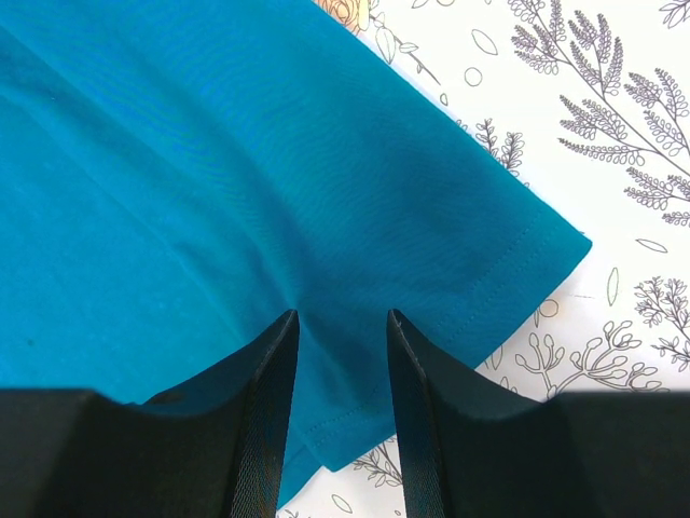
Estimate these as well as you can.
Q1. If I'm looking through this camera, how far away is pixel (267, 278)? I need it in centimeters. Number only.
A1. 16.4

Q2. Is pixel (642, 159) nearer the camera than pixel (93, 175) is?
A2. Yes

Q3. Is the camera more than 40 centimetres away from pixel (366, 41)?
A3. No

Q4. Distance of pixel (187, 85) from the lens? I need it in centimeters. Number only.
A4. 15.3

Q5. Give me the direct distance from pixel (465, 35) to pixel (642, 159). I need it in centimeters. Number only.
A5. 7.3

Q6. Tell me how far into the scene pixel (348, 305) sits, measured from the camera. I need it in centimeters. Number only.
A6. 16.3

